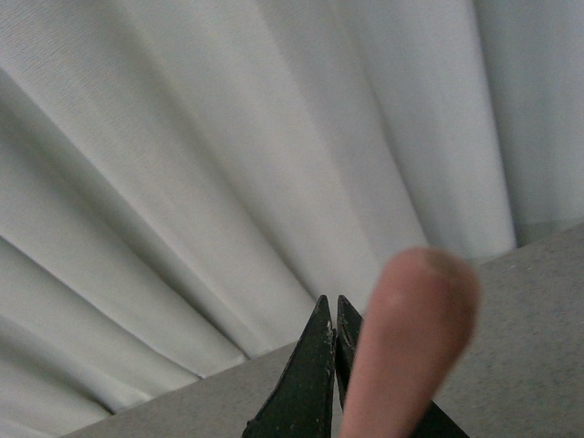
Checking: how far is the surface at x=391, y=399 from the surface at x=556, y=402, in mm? About 387 millimeters.
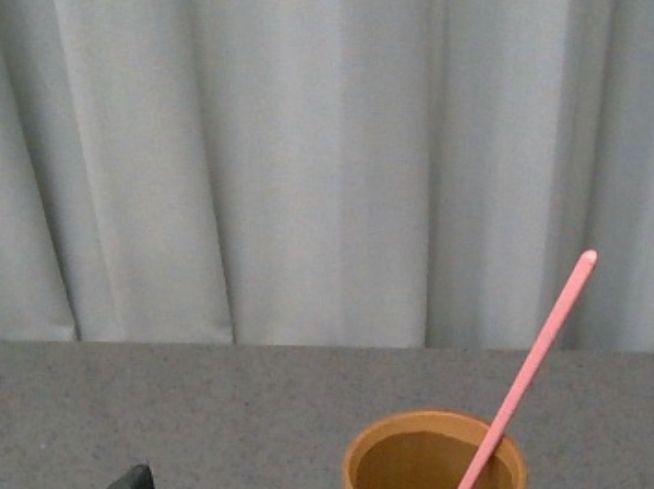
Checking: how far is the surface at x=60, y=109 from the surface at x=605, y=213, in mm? About 453 millimeters.
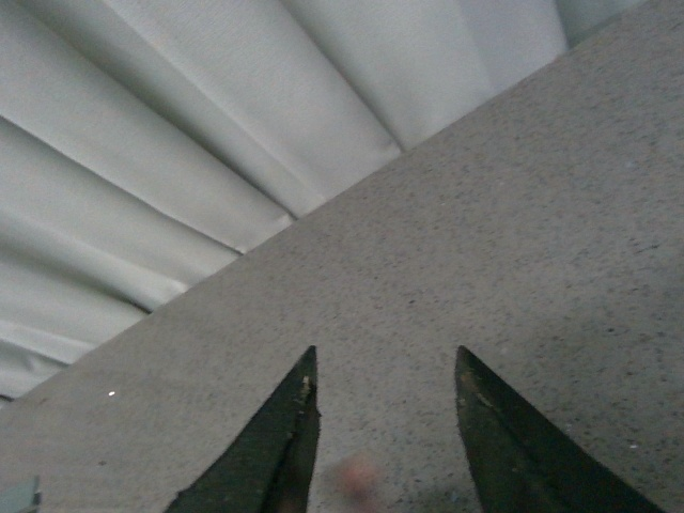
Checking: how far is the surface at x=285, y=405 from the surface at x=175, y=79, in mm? About 344 millimeters.
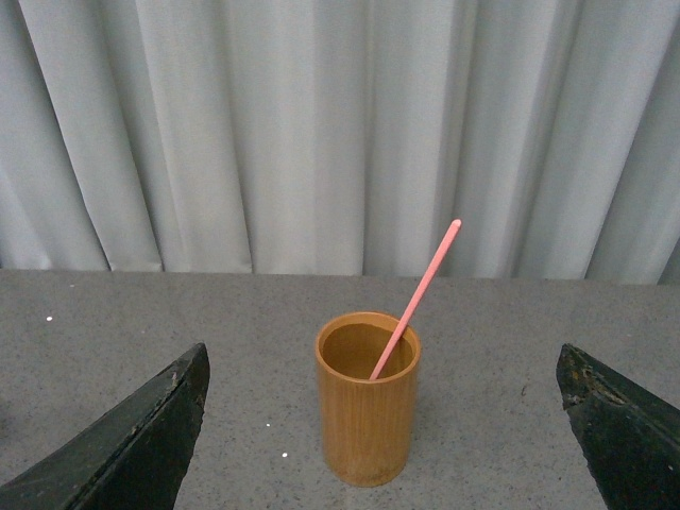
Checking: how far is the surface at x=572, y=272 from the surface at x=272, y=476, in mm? About 546 millimeters.
